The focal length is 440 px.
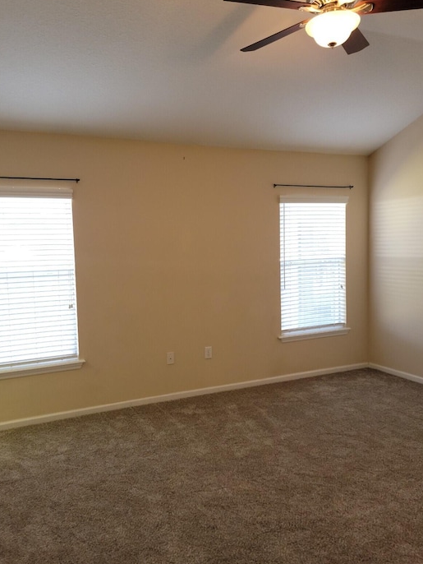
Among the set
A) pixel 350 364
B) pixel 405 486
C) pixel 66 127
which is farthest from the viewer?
pixel 350 364

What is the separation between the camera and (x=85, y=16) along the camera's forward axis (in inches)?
94.7

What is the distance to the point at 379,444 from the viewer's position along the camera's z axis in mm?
3183

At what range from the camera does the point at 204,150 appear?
4.19 metres

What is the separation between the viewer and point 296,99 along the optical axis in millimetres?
3660

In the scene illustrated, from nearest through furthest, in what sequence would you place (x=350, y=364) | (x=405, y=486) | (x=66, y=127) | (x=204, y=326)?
(x=405, y=486) < (x=66, y=127) < (x=204, y=326) < (x=350, y=364)

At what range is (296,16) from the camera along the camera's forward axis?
8.68ft

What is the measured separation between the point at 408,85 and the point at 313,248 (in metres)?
1.75

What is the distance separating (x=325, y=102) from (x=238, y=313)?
6.83 ft

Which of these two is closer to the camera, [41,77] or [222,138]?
[41,77]

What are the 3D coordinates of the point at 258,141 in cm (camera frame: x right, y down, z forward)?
(45, -136, 426)

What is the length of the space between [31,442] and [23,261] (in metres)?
1.41

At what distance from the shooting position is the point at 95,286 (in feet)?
12.5

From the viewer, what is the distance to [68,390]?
3757mm

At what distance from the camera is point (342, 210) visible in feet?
16.2

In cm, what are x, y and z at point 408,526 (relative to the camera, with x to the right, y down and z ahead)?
(100, 125, 227)

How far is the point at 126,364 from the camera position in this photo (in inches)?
156

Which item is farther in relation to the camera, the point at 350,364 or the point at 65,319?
the point at 350,364

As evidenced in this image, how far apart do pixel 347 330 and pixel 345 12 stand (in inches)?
147

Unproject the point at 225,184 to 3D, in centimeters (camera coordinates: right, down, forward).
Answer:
(13, -95, 430)

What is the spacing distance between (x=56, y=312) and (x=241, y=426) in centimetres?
180

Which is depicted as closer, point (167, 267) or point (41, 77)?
point (41, 77)

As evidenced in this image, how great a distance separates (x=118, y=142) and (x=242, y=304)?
1938 mm
